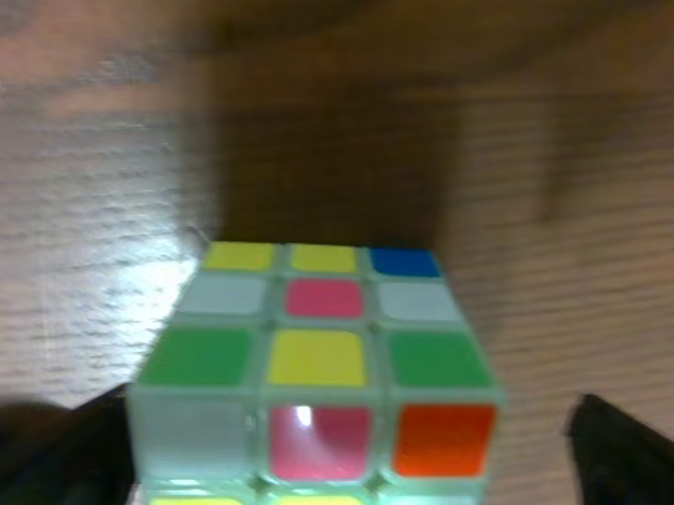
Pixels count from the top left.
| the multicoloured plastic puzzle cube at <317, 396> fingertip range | 3.0cm. |
